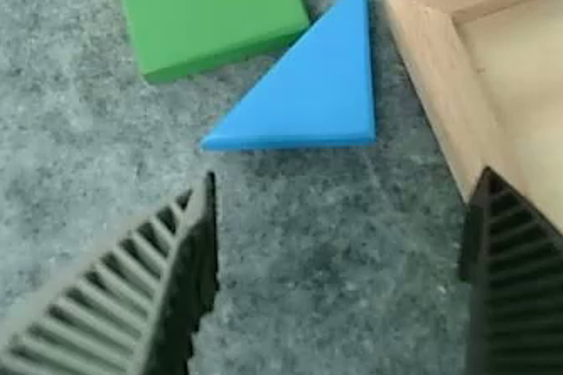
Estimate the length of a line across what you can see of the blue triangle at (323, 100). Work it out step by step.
Physical size ≈ 2.1 cm
Opposite edges: (280, 59), (366, 142)
Size in pixels = √((366 − 280)² + (142 − 59)²) = 120 px
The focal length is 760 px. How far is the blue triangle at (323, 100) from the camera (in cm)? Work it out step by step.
Distance = focal length × physical size ÷ size in pixels = 760 × 2.1 ÷ 120 = 13.3 cm
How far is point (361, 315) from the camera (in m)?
0.136
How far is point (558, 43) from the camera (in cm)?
14.9
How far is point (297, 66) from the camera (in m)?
0.133
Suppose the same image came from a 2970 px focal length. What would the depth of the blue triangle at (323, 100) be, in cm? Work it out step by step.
Distance = focal length × physical size ÷ size in pixels = 2970 × 2.1 ÷ 120 = 52.0 cm
